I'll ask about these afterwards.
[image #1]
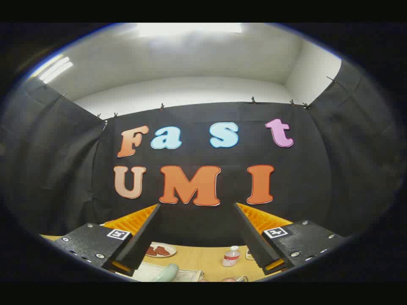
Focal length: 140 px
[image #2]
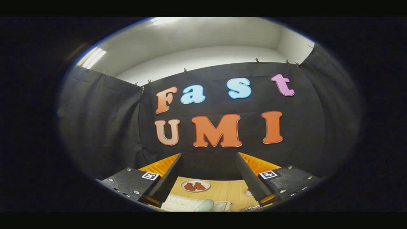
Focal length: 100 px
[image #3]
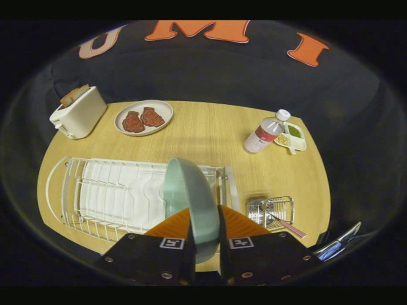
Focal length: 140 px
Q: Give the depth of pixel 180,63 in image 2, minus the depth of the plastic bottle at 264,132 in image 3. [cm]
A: 96.7
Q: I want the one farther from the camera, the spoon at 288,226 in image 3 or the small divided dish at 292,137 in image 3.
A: small divided dish
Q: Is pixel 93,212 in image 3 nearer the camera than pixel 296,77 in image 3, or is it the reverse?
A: pixel 93,212 in image 3
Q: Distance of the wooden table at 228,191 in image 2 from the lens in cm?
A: 40.4
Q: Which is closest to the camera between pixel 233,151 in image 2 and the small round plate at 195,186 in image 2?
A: small round plate at 195,186 in image 2
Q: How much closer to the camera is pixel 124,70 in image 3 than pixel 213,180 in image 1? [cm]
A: 29.3
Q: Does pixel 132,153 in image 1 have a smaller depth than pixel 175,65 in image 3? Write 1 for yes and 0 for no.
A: 0
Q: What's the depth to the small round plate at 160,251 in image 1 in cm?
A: 42.8
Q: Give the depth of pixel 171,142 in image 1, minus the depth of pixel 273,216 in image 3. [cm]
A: 46.3
